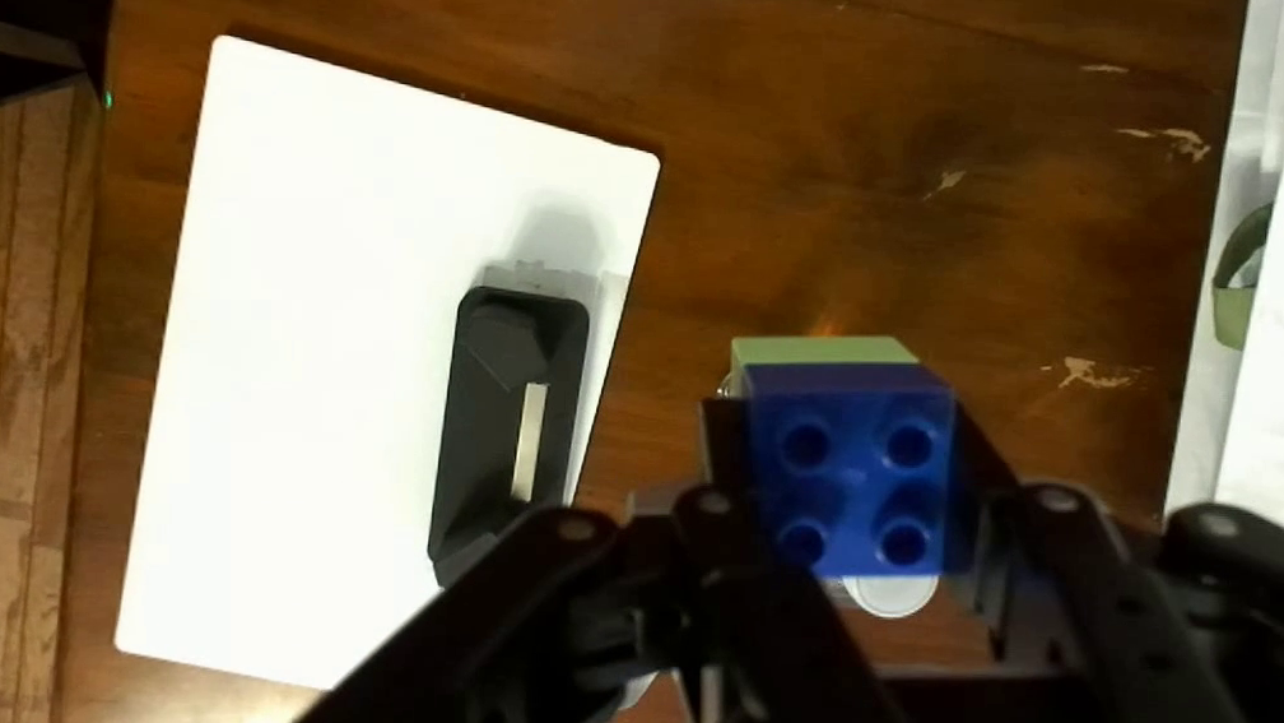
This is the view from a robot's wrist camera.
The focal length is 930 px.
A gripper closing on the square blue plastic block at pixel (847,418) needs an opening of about 31 millimeters.
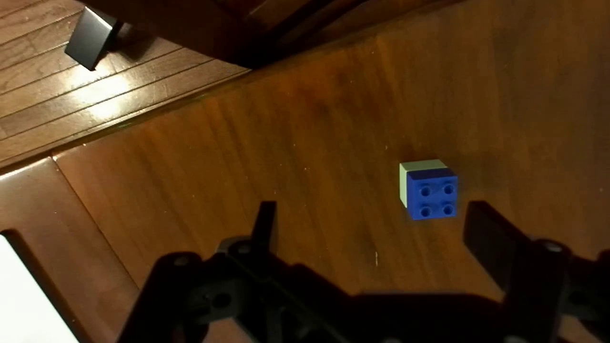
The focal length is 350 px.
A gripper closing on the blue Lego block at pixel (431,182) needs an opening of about 35 millimeters.
